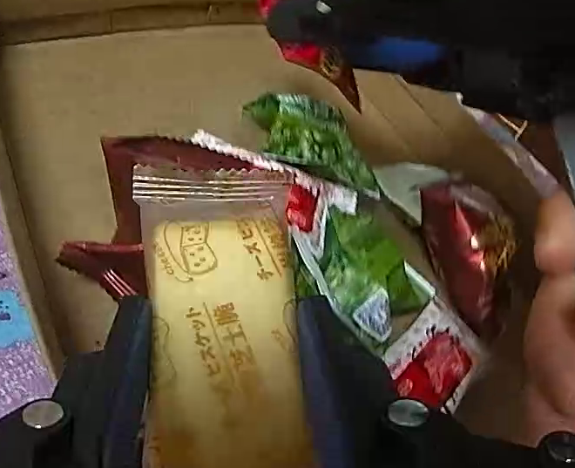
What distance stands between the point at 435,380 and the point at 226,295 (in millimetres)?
90

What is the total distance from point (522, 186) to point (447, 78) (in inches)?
3.01

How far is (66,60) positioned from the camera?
23.6 centimetres

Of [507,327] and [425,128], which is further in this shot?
[425,128]

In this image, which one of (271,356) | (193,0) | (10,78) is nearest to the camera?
(271,356)

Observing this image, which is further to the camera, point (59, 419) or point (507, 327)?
point (507, 327)

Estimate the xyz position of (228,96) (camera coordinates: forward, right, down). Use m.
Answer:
(0.256, -0.028, -0.067)

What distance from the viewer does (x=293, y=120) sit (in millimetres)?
212

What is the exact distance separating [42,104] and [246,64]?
0.373ft

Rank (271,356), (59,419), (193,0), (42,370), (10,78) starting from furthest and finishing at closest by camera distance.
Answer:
(193,0)
(10,78)
(42,370)
(271,356)
(59,419)

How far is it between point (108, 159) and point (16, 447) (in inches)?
4.58

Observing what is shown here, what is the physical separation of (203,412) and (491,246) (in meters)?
0.138

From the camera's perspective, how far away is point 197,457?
0.341 feet

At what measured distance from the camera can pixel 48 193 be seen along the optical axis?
0.617 feet

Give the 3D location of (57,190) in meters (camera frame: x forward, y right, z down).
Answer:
(0.190, -0.087, -0.015)

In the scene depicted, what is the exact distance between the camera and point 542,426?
0.109 meters

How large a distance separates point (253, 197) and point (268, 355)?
45 millimetres

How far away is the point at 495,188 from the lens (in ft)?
0.804

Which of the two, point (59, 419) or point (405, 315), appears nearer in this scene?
point (59, 419)

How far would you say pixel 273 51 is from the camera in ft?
0.968

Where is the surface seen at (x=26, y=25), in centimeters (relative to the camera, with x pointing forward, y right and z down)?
(22.8, -12.8, -10.2)

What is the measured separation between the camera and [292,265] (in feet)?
0.435

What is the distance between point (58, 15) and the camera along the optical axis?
0.234 metres
